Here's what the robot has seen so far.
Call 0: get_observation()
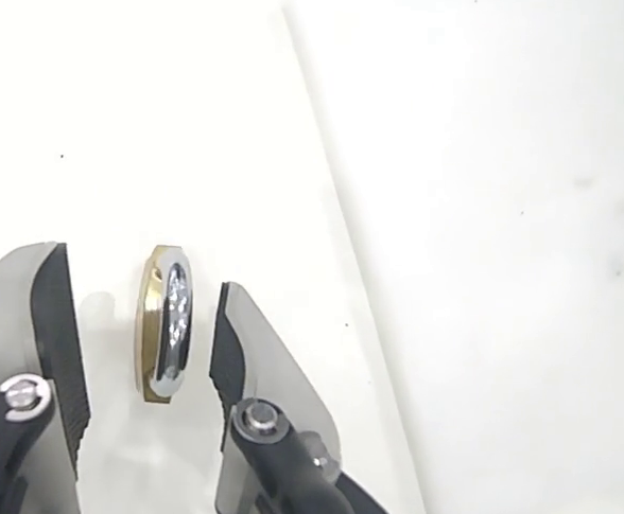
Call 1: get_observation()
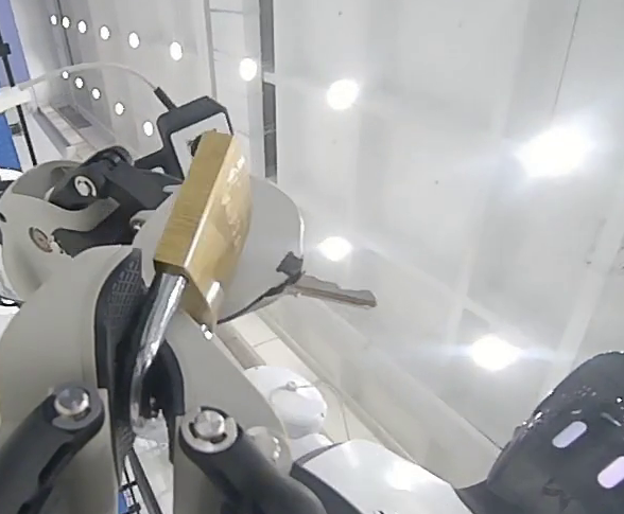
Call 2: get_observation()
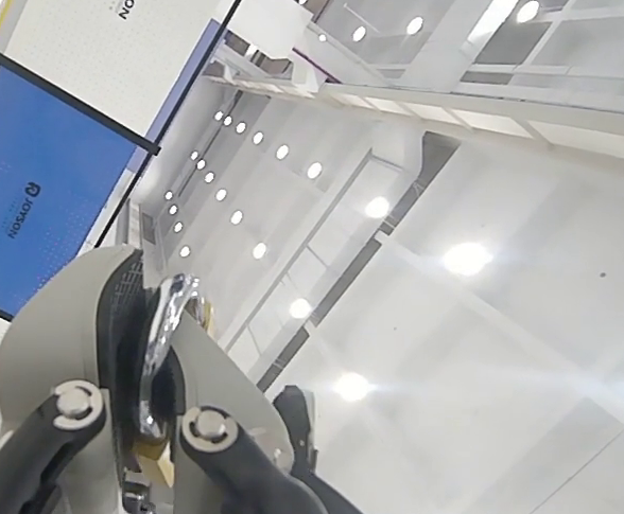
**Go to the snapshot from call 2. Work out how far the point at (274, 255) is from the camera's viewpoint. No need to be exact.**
The range from the camera to the point at (274, 255) is 464 inches.

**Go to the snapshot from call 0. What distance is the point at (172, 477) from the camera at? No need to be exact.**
From where the picture was taken, the point at (172, 477) is about 6 inches away.

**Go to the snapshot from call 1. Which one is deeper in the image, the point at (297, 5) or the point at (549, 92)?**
Between the point at (549, 92) and the point at (297, 5), the one lying at greater depth is the point at (297, 5).

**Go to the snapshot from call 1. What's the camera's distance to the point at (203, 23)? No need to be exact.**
The estimated depth of the point at (203, 23) from the camera is 411 inches.

